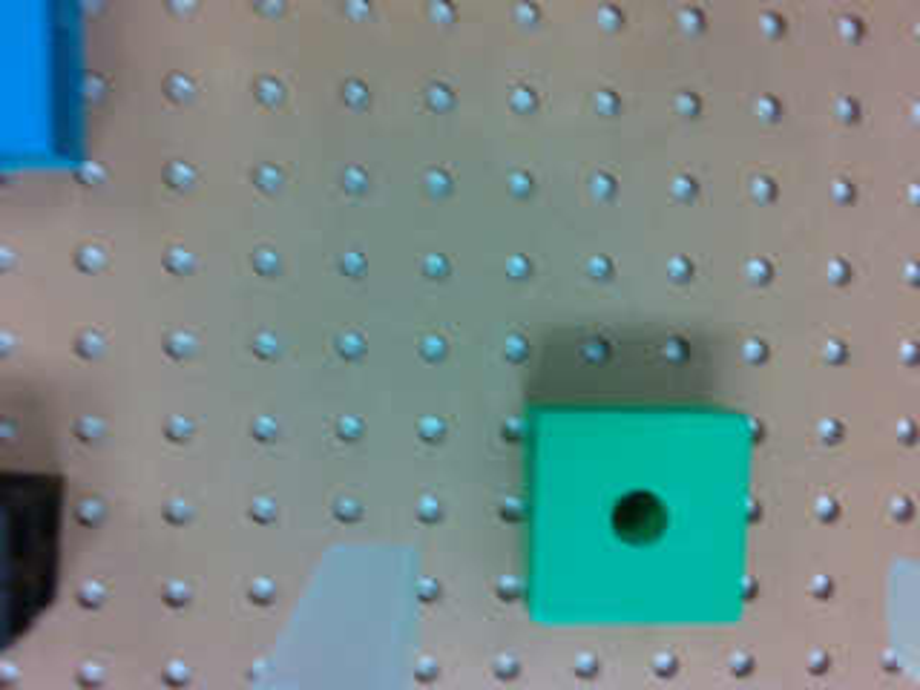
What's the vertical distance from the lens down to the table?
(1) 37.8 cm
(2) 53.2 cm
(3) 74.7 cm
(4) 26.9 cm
4
